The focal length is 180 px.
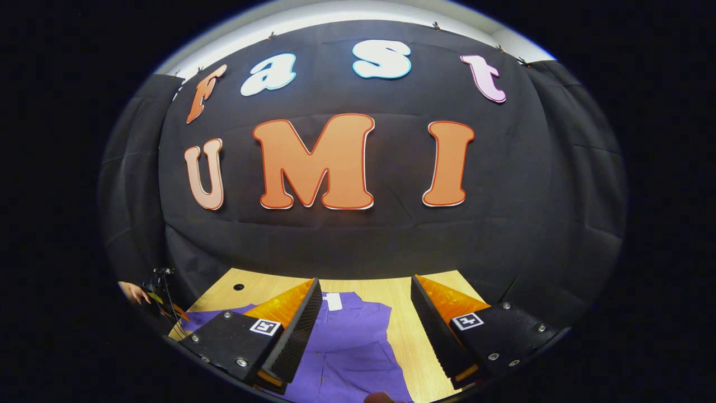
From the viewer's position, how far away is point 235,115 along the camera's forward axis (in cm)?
40.5

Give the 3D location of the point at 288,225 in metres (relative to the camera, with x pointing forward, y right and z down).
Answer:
(0.554, -0.233, 0.070)

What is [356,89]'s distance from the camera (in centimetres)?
38.8

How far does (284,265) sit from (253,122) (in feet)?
1.99

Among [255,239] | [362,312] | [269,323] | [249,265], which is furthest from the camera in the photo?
[249,265]

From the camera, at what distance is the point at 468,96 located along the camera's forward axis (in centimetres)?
37.5

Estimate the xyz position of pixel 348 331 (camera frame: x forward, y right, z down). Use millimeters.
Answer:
(411, -32, 419)

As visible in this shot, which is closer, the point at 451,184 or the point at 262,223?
the point at 451,184

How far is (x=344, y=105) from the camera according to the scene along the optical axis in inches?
16.00

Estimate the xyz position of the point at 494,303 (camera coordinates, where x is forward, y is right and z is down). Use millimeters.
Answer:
(722, 850, 686)

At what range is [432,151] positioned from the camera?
17.86 inches

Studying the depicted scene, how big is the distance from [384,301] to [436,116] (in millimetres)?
698

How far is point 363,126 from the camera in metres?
0.42

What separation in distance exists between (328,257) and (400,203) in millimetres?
339

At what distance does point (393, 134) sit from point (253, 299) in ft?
2.63

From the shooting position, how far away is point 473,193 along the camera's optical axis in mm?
512

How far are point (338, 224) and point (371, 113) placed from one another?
379 mm

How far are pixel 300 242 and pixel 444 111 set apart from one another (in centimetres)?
65.9

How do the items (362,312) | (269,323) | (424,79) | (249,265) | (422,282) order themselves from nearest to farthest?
(269,323) < (422,282) < (424,79) < (362,312) < (249,265)

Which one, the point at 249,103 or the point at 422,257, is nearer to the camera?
the point at 249,103

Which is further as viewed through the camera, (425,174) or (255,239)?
(255,239)

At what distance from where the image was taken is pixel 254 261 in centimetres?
64.5

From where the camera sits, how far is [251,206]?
522 millimetres
